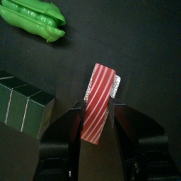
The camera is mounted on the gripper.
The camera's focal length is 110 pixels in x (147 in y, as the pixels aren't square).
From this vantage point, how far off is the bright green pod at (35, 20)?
12.9 centimeters
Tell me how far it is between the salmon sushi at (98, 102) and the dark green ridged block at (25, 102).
8.9 centimeters
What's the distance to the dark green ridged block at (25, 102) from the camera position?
13.2 centimeters
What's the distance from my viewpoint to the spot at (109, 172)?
17.6 centimeters
